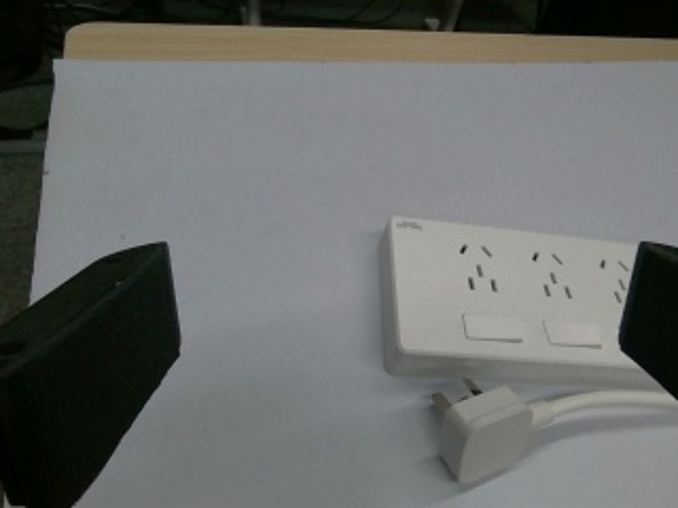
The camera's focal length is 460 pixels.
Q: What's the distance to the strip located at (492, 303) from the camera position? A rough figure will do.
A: 0.24 metres
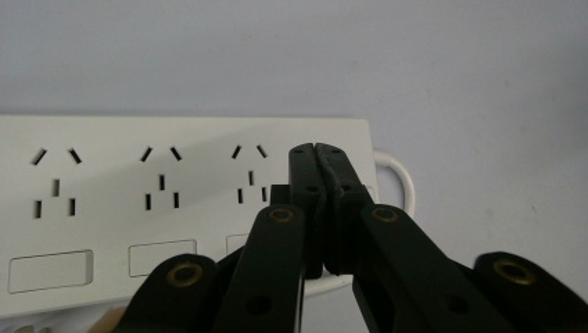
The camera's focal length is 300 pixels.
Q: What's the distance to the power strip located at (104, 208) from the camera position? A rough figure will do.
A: 0.14 metres
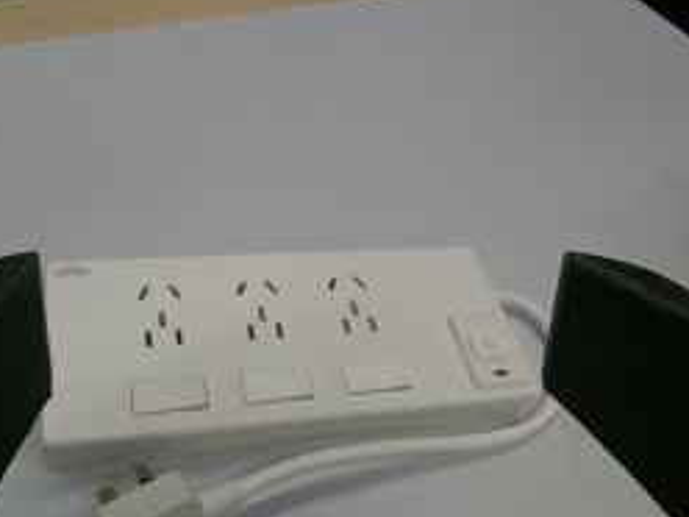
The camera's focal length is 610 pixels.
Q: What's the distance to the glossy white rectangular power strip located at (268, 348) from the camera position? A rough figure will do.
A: 0.26 metres
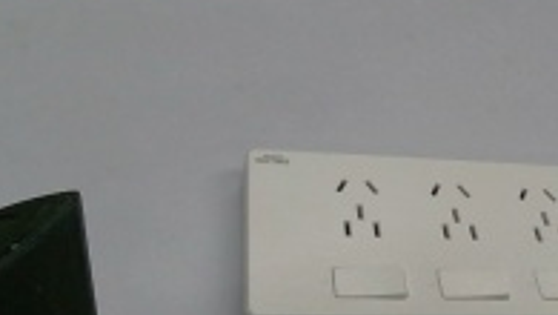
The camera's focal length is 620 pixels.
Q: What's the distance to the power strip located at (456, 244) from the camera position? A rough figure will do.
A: 0.26 metres
